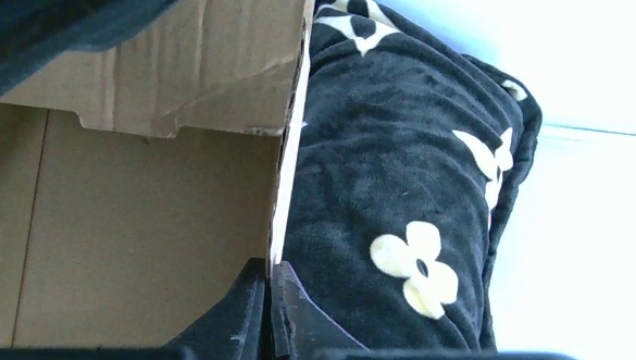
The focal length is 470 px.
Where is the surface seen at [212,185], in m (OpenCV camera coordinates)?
(-0.039, 0.002, 0.169)

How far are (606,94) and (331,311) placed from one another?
0.517m

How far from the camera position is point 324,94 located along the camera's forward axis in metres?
0.570

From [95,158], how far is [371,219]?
0.358 meters

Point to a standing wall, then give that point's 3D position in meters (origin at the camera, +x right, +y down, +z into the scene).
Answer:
[131,239], at (-0.072, 0.023, 0.173)

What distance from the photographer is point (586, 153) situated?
0.764 meters

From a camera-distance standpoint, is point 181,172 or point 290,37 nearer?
point 290,37

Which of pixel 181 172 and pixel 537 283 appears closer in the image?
pixel 181 172

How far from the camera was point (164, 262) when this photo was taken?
0.172m

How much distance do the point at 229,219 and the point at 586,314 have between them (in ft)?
2.194

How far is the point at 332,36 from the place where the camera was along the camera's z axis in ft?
1.953

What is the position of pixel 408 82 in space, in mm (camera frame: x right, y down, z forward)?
(103, -113, 570)

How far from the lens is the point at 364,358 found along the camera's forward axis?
3.3 cm

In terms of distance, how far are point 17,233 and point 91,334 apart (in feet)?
0.163

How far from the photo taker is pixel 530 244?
0.712 m

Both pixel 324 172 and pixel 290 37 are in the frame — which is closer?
pixel 290 37

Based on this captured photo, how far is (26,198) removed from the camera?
164 mm

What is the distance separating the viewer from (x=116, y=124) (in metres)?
0.120
